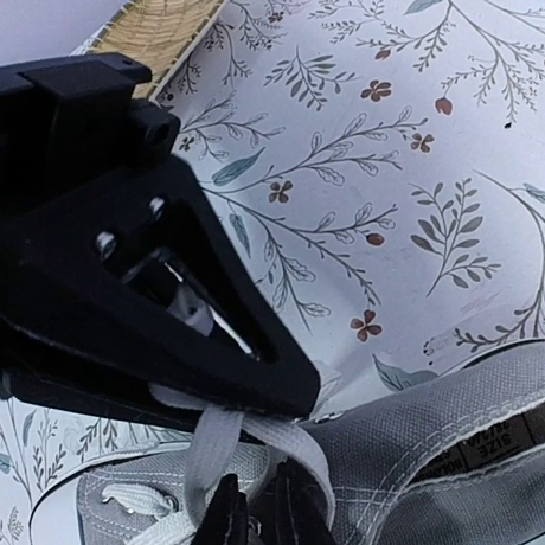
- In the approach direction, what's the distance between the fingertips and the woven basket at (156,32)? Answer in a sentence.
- Moving straight along its axis, the tool tip reaches the level of the woven basket at (156,32) after 330 mm.
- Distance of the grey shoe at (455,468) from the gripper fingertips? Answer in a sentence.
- Distance from the claw tips to the grey shoe at (455,468) is estimated at 70 mm.
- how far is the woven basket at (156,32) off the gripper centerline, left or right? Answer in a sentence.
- Seen from the wrist camera, the woven basket at (156,32) is offset from the fingertips by 92 mm to the left.
